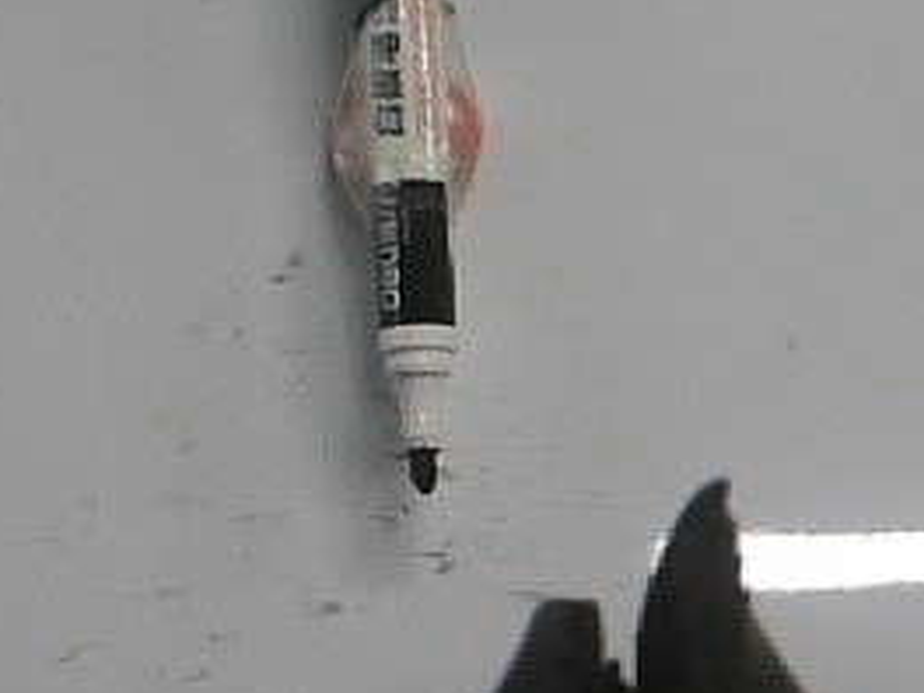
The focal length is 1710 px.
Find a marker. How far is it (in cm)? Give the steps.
Position in the image: (407, 145)
Opposite edges: (330, 138), (481, 138)
Span in the image = 481 - 330 = 151 px
Actual span ≈ 2.9 cm
Distance = focal length · actual span / span in the image = 1710 · 2.9 / 151 = 32.8 cm
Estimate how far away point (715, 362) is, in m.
0.345
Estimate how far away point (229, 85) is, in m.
0.350
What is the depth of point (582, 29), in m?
0.357
